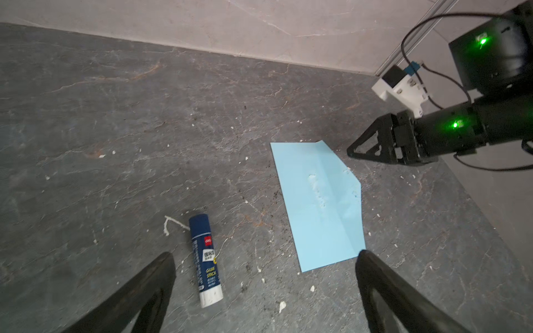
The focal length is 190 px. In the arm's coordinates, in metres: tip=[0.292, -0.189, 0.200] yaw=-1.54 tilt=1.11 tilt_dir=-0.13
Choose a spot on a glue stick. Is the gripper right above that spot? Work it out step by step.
Glue stick: at (210, 287)
Where the gripper would land: (223, 285)
Offset right in the image ~ -0.016 m
Offset up in the image ~ -0.002 m
Image right, in the arm's axes = (cos(yaw), sin(yaw)) = (cos(-1.54), sin(-1.54)) = (0.031, -1.000)
Image up, in the arm's axes = (-sin(yaw), cos(yaw)) = (1.000, 0.031)
Move = offset right * image right + offset up * image up = -0.016 * (0.031, -1.000) + (-0.002) * (1.000, 0.031) = (-0.002, 0.016) m
Goal = tip + move = (0.292, -0.189) + (-0.002, 0.016) = (0.290, -0.173) m
Length of the move = sqrt((-0.002)**2 + 0.016**2) = 0.016 m
Lined up (within 0.02 m)? 0.016 < 0.02, so yes
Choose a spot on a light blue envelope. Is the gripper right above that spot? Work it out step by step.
Light blue envelope: at (321, 186)
Where the gripper would land: (223, 285)
Offset right in the image ~ 0.173 m
Offset up in the image ~ 0.156 m
Image right, in the arm's axes = (cos(yaw), sin(yaw)) = (cos(-1.54), sin(-1.54)) = (0.031, -1.000)
Image up, in the arm's axes = (-sin(yaw), cos(yaw)) = (1.000, 0.031)
Move = offset right * image right + offset up * image up = 0.173 * (0.031, -1.000) + 0.156 * (1.000, 0.031) = (0.161, -0.168) m
Goal = tip + move = (0.292, -0.189) + (0.161, -0.168) = (0.453, -0.357) m
Length of the move = sqrt(0.161**2 + (-0.168)**2) = 0.233 m
Lined up (within 0.02 m)? 0.233 >= 0.02, so no
